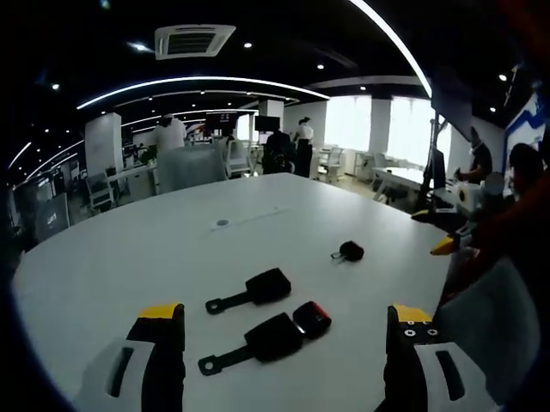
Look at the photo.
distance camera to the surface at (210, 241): 474 millimetres.
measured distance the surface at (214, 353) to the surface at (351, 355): 201 millimetres.
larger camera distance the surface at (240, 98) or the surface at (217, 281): The surface at (240, 98).
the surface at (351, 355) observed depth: 200 millimetres.
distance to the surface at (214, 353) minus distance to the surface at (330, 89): -4012 millimetres.
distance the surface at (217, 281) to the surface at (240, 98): 6801 millimetres.
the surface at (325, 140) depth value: 4944 millimetres.
